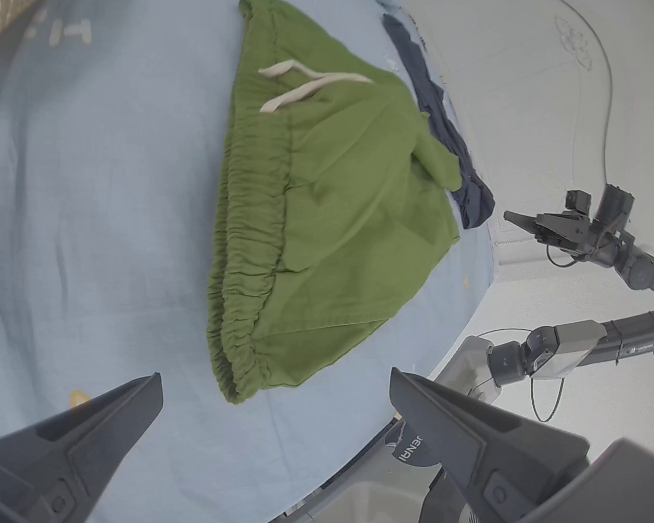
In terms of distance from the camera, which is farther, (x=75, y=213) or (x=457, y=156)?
(x=457, y=156)

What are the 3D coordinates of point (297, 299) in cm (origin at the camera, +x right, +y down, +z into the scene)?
(-1.9, 2.6, 16.7)

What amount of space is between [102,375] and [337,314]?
15.8 centimetres

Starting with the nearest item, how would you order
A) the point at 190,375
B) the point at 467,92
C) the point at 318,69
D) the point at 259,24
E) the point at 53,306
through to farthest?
the point at 53,306, the point at 190,375, the point at 259,24, the point at 318,69, the point at 467,92

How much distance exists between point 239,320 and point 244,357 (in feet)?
0.062

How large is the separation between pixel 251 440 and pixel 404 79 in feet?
2.158

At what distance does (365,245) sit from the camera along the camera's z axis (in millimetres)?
221

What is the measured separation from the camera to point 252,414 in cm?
14.5

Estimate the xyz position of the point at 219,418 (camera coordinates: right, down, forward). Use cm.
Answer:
(-6.2, 9.8, 12.9)

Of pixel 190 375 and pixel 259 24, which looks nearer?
pixel 190 375

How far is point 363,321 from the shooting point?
208 millimetres

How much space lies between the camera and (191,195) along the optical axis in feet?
0.438

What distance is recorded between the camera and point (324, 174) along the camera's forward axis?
13.8 centimetres

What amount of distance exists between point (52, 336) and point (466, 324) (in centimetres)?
63.0

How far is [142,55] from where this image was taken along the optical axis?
0.354ft

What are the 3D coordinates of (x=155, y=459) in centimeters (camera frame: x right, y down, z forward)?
(-9.0, 11.4, 9.6)

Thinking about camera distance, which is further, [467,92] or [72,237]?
[467,92]

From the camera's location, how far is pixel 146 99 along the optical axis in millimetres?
112

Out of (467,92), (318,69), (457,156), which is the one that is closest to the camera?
(318,69)

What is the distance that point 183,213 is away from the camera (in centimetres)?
12.9

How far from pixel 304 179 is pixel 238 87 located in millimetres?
97

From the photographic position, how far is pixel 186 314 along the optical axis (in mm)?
125

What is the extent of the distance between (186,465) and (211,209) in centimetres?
16.0
